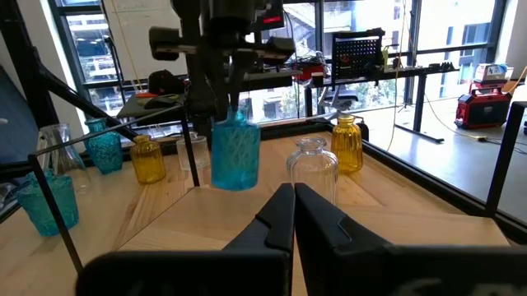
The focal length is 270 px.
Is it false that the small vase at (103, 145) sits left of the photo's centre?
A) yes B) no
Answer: B
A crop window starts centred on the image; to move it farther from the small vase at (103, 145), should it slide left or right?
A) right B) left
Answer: A
